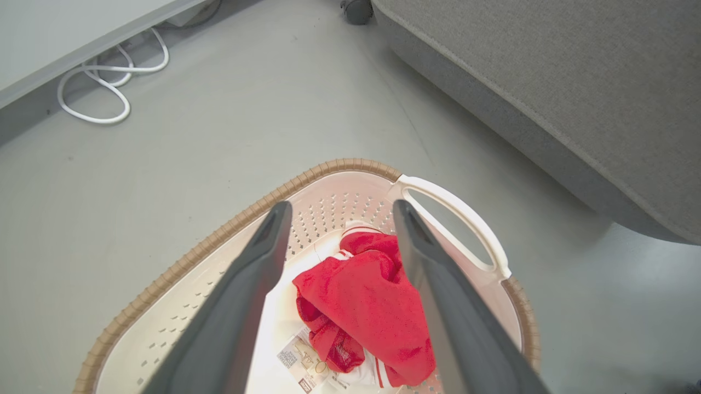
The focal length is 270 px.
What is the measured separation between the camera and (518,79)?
30.0cm

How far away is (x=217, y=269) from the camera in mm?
234

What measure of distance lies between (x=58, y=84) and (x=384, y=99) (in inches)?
22.19

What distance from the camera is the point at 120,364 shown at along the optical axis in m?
0.19

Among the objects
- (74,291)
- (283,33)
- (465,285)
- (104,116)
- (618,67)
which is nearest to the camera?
(465,285)

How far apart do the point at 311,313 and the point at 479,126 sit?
39.3 cm

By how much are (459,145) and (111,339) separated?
47.1 centimetres

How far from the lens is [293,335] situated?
308 mm

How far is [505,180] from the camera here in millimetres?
411

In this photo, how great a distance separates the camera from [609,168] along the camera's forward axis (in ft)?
0.92

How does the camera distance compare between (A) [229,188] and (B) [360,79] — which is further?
(B) [360,79]

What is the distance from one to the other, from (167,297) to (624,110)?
0.44m

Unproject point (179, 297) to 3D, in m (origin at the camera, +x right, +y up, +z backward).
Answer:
(-0.146, -0.094, -0.223)

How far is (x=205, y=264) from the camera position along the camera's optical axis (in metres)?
0.22

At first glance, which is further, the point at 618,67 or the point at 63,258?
the point at 63,258

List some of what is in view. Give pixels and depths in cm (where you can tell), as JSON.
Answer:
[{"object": "white cable", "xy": [104, 82]}, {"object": "basket", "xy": [218, 238], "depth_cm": 21.3}]

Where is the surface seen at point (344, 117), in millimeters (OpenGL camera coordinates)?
(-11, 119, -446)

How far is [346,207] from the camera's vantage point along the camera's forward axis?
0.983 feet
